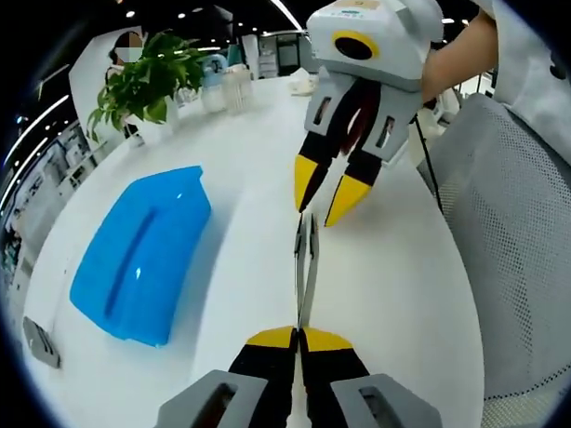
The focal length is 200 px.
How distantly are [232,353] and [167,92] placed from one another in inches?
22.45

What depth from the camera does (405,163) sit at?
0.24 m

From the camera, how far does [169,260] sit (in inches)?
5.24

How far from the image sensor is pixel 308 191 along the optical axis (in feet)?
0.54

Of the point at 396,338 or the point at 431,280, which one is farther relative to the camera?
the point at 431,280

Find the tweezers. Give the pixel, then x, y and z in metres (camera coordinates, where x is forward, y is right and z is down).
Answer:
(307, 270), at (0.145, 0.017, 0.043)

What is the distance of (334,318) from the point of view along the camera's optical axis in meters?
0.12

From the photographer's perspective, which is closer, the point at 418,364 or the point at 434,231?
the point at 418,364

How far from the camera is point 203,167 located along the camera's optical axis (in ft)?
0.93

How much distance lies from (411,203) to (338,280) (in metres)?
0.12

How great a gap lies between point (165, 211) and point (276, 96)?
575 millimetres

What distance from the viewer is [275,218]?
0.19m

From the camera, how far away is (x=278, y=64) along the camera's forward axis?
15.307 ft

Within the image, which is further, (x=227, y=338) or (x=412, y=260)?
(x=412, y=260)

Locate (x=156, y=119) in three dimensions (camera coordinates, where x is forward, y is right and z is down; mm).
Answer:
(394, -342, -255)

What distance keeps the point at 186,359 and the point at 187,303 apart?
1.84 inches

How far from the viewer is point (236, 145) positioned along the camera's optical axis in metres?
0.32

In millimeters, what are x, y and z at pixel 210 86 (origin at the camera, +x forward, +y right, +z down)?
(501, -245, -409)
